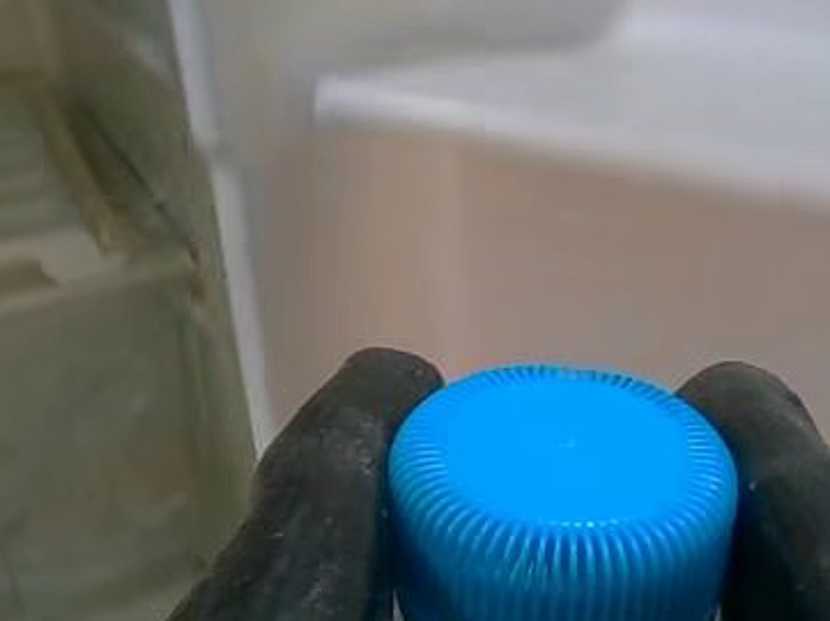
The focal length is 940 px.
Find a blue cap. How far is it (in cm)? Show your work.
Pixel: (564, 497)
Opposite edges: (399, 519), (726, 554)
Size in pixels = √((726 − 399)² + (554 − 519)²) = 329 px
Actual size ≈ 2.6 cm
Distance = focal length × actual size ÷ size in pixels = 940 × 2.6 ÷ 329 = 7.4 cm
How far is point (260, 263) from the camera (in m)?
0.243
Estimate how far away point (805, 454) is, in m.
0.077
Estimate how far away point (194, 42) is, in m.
0.207
